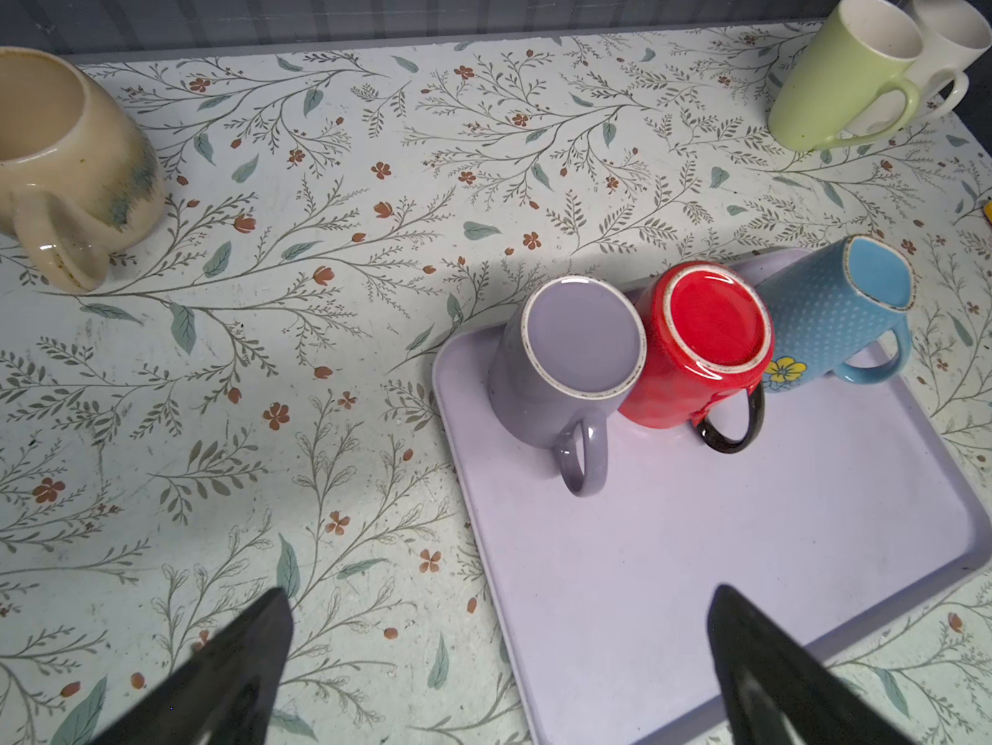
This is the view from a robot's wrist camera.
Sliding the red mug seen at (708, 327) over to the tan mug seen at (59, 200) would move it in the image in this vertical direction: up.
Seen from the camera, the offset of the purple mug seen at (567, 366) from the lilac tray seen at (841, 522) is 21.9 cm left, 10.8 cm up and 8.3 cm back.
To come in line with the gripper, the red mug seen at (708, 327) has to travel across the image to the left.
